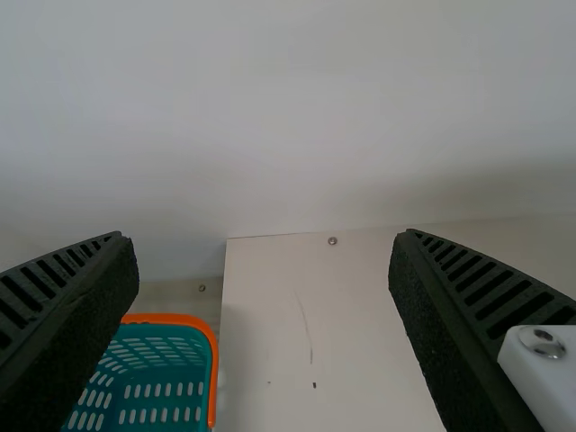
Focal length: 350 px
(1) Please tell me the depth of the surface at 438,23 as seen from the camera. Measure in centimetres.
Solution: 30.2 centimetres
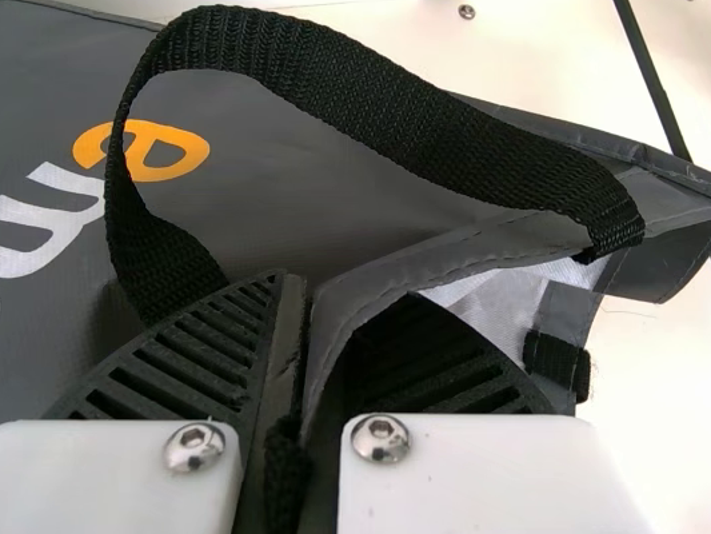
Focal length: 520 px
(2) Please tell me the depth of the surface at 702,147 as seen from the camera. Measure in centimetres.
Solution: 46.7 centimetres
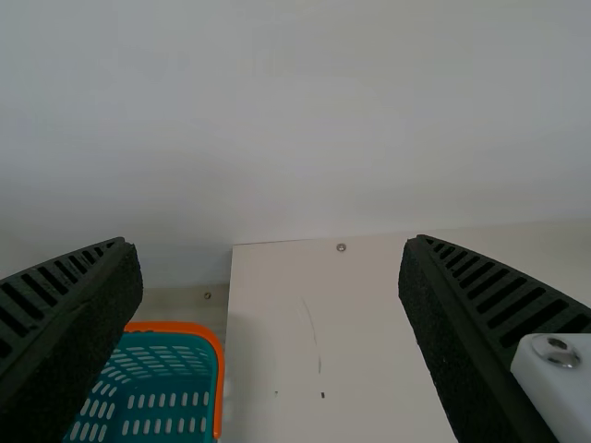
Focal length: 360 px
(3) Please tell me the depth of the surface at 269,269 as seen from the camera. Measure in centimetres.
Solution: 54.2 centimetres
